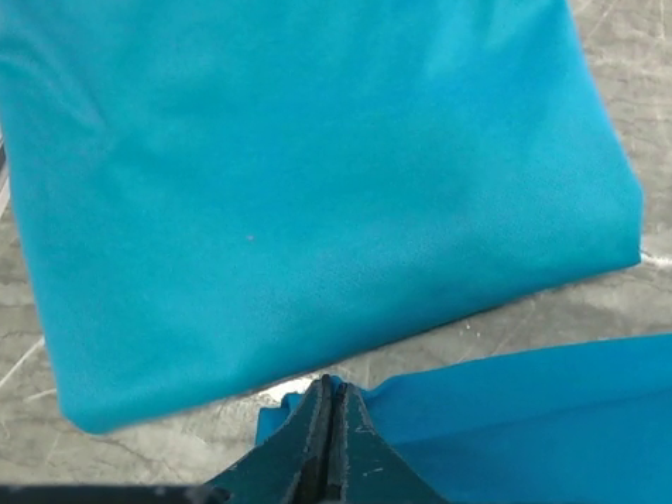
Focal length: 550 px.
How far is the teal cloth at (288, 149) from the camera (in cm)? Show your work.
Real span ≈ 24.0 cm
Endpoints: (16, 215), (590, 77)
Span in the image = √((590 - 16)² + (215 - 77)²) = 590 px
Depth = focal length · real span / span in the image = 550 · 24.0 / 590 = 22.4 cm
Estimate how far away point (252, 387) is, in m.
0.22
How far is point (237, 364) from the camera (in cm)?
21.1
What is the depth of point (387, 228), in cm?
21.6
